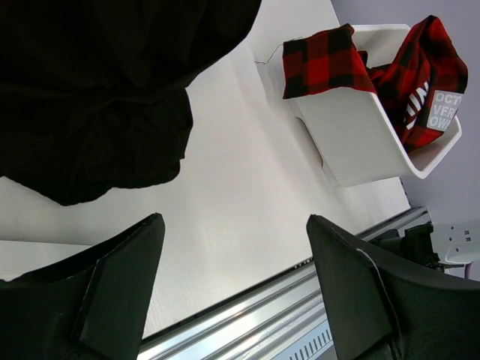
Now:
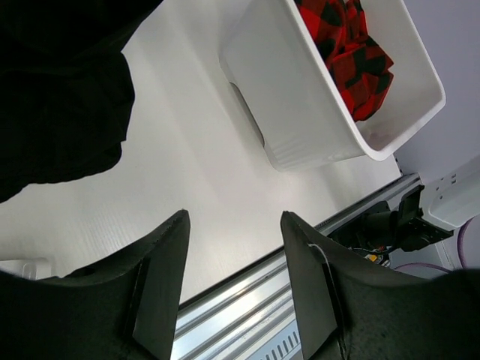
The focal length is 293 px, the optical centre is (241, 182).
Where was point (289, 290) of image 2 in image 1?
[309, 301]
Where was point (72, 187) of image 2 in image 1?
[142, 193]
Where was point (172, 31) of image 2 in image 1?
[221, 72]
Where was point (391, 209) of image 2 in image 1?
[401, 236]
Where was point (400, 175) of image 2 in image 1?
[409, 207]
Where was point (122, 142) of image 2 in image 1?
[181, 160]
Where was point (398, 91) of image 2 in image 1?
hidden
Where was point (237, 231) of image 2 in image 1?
[267, 243]
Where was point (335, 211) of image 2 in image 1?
hidden
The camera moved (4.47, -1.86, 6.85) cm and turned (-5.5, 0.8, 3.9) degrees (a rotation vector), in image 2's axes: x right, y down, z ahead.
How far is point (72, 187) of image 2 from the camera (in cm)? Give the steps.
Match in image 1: (142, 193)
Lens distortion: small
Corrected for the turn = (142, 193) rotated by (5.5, -0.8, -3.9) degrees = (137, 172)
Disparity in x = 137 - 72 = 65 px
Pixels from centre = 137 - 241 = -104 px
Depth = (focal length * move right - pixels from centre * move ahead) / disparity = (293 * 4.47 - (-104) * 6.85) / 65 = (1309.71 - (-712.4)) / 65 = 2022.11 / 65 = 31.1 cm
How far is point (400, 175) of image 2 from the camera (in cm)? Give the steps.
Match in image 1: (409, 207)
Lens distortion: small
Corrected for the turn = (409, 207) rotated by (5.5, -0.8, -3.9) degrees = (404, 168)
Disparity in y = 168 - 175 = -7 px, too small to triangulate
Estimated depth ≈ 71.1 cm
